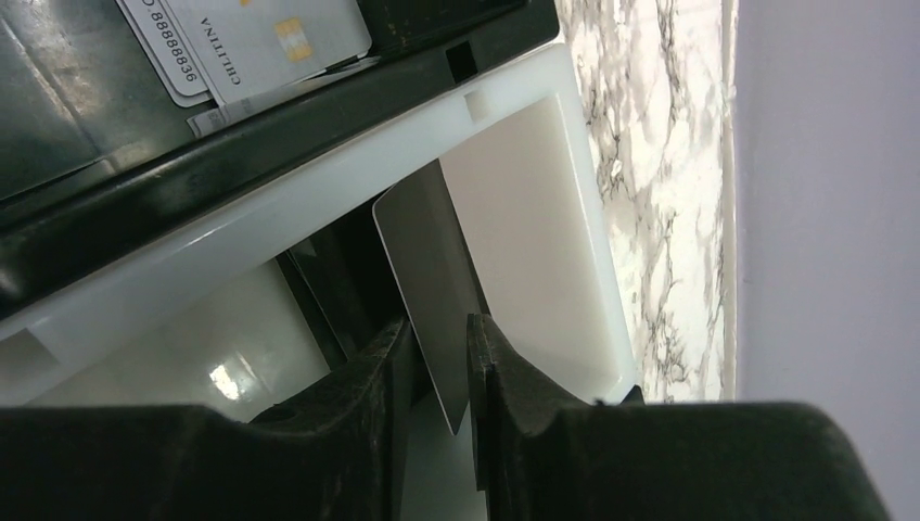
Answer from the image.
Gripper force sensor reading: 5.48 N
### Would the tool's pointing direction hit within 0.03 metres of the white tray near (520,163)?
Nope.

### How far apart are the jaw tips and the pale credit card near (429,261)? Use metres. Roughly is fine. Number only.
0.03

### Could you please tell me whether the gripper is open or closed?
The gripper is partly open, with a gap between its fingers.

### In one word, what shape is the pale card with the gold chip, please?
Rectangular

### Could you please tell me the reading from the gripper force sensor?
It reads 5.48 N.

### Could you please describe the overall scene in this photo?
A dark gripper reaches down over a white plastic tray, with a dark, flat card-like piece at its fingertips. Beside the tray is a dark container holding some pale cards, one of which has a gold chip. A white surface with dark marbled veins and a plain lavender-grey area are visible on the right.

